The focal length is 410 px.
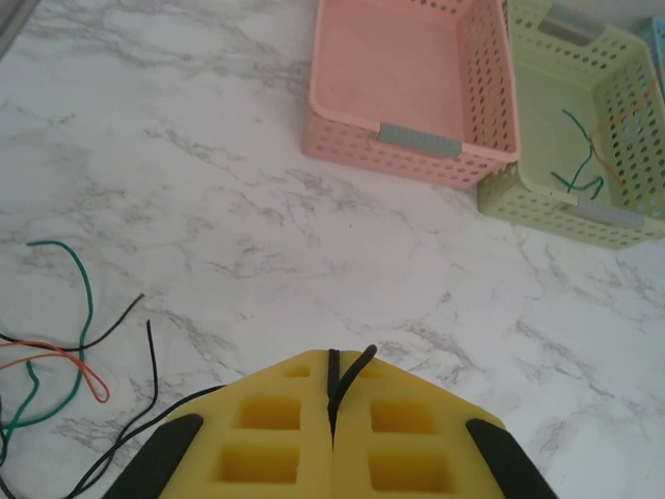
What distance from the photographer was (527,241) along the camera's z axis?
1.501ft

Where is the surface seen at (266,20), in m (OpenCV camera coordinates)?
(-0.077, -0.273, 0.481)

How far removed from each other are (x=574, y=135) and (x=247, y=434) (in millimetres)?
618

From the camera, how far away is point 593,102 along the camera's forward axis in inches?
22.75

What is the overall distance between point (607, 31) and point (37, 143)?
0.67 meters

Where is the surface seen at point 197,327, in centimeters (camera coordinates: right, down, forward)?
(-11.0, 6.5, 33.4)

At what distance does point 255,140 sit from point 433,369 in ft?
0.93

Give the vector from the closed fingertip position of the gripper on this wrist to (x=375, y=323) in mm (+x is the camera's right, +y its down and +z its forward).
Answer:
(41, 40, 280)

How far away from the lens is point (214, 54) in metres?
0.44

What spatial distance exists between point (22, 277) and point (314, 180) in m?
0.26

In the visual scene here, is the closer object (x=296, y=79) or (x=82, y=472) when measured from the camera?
(x=82, y=472)

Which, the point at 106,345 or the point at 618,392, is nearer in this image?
the point at 106,345

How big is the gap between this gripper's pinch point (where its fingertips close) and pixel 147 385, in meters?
0.27

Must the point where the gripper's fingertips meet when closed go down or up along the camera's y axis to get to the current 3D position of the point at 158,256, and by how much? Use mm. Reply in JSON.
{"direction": "up", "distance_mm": 23}

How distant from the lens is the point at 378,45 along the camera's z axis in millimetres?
507

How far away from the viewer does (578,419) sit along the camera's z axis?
392 millimetres

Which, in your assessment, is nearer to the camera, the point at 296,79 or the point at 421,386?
the point at 421,386

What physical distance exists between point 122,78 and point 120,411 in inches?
12.33

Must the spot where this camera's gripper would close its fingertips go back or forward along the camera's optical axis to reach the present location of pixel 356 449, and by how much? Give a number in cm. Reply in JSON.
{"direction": "back", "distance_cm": 3.8}

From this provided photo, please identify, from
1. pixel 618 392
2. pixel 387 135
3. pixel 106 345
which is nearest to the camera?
pixel 106 345

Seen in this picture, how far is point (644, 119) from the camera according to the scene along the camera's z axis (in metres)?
0.50

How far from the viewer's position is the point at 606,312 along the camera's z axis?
17.70 inches

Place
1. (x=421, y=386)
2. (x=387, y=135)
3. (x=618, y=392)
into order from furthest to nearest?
(x=618, y=392)
(x=387, y=135)
(x=421, y=386)

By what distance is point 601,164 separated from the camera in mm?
533

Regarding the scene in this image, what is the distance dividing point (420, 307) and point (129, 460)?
271mm

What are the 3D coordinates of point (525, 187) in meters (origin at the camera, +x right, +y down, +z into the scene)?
(0.187, -0.059, 0.387)

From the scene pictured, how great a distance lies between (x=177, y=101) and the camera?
0.41 m
